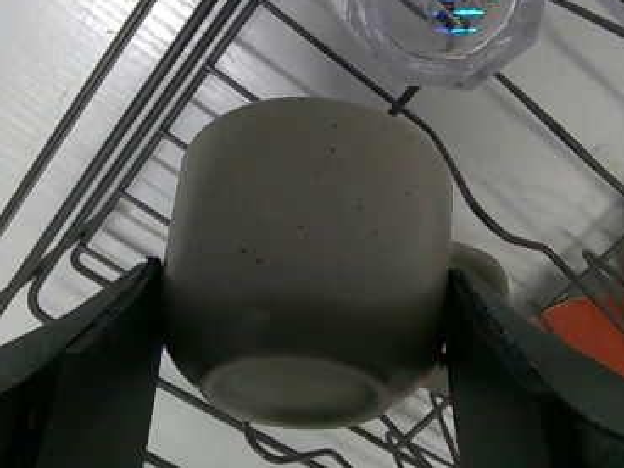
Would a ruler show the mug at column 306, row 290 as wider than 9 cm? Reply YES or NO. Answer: NO
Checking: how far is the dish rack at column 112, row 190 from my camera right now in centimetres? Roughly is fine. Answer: About 27 cm.
